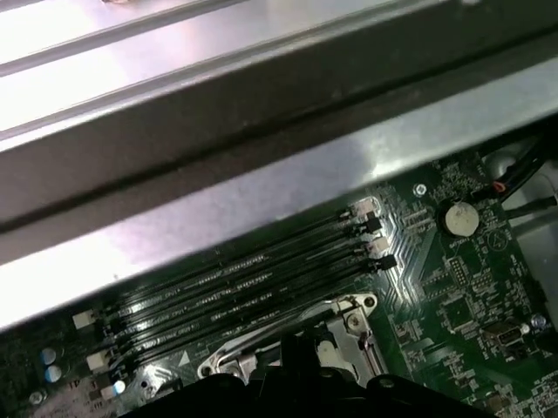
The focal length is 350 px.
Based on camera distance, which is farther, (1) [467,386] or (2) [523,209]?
(2) [523,209]

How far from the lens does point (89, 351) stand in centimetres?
16.3

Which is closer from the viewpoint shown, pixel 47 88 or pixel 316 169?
pixel 316 169

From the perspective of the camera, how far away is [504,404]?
7.52 inches

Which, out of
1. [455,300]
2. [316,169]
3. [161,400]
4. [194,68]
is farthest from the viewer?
[194,68]

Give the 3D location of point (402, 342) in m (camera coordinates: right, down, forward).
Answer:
(0.069, 0.072, 0.190)

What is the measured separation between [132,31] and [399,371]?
26.0cm

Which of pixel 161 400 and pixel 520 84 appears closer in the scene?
pixel 520 84

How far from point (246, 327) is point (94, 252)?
0.513ft

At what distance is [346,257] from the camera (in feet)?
0.621

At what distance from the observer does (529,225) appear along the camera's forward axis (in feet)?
0.721

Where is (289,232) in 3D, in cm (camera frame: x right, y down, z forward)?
(0.6, 1.0, 18.9)

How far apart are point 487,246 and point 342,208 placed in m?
0.091

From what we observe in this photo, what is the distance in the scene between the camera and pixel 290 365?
119 millimetres

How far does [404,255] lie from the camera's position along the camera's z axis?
0.195 metres

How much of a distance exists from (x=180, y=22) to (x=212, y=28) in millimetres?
21

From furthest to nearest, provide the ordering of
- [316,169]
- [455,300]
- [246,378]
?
[455,300] → [246,378] → [316,169]

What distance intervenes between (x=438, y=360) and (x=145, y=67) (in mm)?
247

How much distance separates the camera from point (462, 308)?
19.5cm

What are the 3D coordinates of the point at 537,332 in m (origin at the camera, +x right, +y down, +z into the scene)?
(0.149, 0.068, 0.197)

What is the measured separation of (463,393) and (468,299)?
5.2 cm

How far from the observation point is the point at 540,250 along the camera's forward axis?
0.711ft

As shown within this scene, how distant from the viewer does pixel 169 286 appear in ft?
0.601
